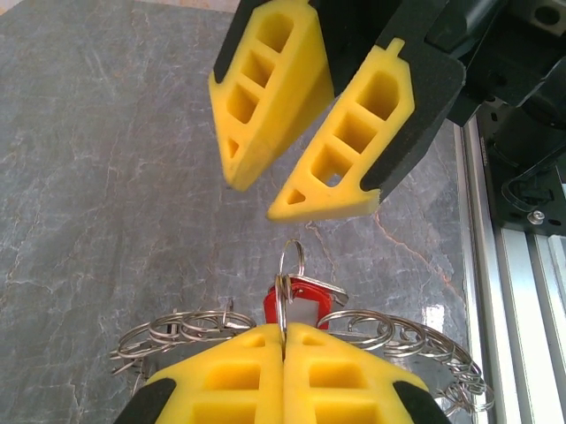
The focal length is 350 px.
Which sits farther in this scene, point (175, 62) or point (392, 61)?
point (175, 62)

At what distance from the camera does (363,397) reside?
5.9cm

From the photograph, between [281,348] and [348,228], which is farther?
[348,228]

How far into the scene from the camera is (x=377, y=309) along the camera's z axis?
11.18 inches

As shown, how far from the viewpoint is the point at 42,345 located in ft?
0.871

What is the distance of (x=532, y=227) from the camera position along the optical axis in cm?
32.2

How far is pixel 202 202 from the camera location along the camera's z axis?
0.345m

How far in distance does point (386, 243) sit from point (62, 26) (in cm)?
58.7

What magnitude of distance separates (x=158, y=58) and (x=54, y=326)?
379 millimetres

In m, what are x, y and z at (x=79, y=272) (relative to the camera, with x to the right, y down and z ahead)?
(-0.174, 0.052, 0.301)

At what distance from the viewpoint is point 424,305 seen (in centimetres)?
28.6

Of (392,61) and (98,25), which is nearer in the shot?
(392,61)

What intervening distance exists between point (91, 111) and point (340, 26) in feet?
1.319

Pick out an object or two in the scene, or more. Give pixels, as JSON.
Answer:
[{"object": "keyring", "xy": [181, 329]}, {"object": "red tag", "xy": [298, 312]}]

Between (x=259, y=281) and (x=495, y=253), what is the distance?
0.712 feet

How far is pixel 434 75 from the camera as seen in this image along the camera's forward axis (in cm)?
8.8

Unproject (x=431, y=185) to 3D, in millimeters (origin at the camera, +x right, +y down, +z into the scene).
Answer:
(158, -29, 359)

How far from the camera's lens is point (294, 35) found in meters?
0.104
